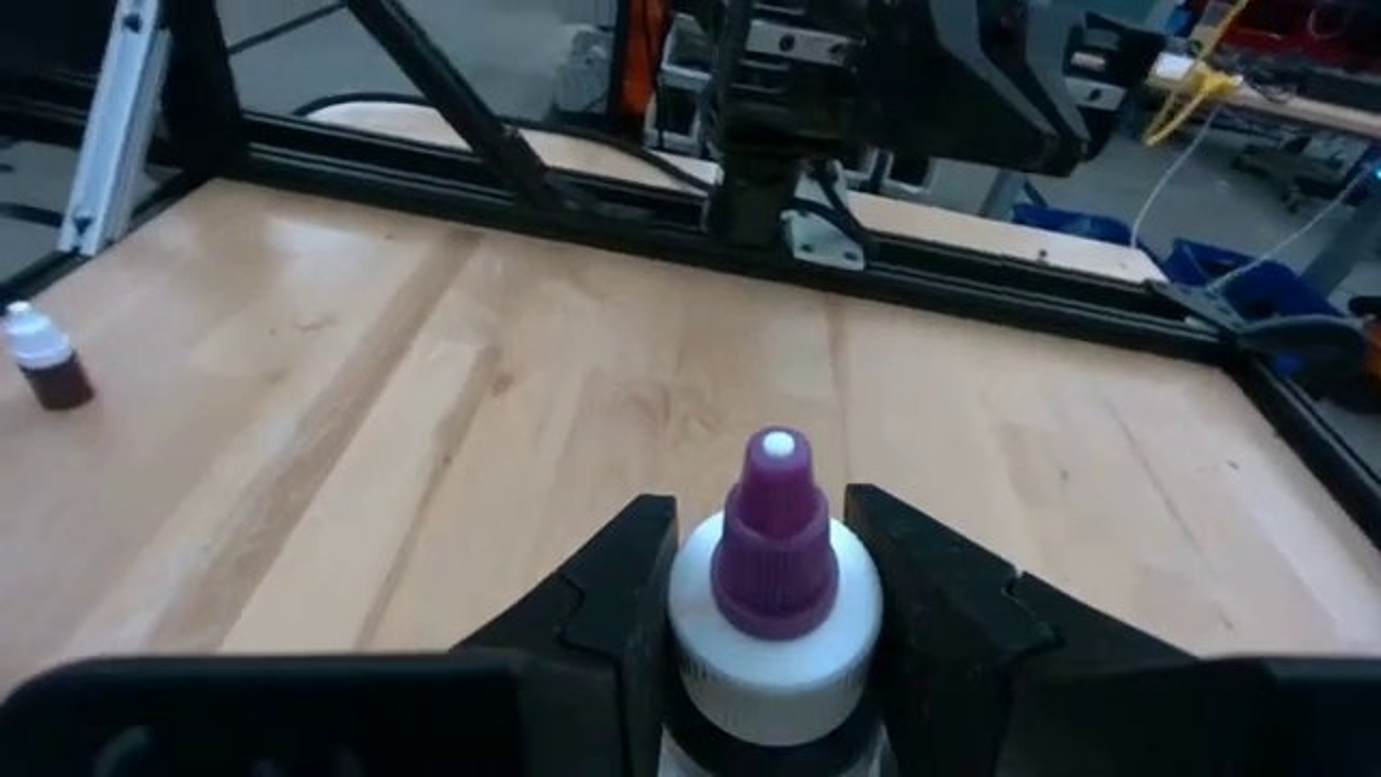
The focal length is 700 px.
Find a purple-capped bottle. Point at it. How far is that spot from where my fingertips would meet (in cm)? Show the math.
Where the fingertips would meet: at (762, 511), depth ≈ 10.9 cm
Purple-capped bottle: at (773, 596), depth ≈ 7.6 cm
Forward = object depth − fingertip depth = 7.6 − 10.9 = -3.3 cm
Right of the fingertips ≈ -0.2 cm
Down from the fingertips ≈ 0.4 cm
Distance = √(forward² + right² + down²) = √((-3.3)² + (-0.2)² + 0.4²) = 3.3 cm
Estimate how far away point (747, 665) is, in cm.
7.7
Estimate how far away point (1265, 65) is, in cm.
187.0
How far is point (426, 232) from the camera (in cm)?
45.4
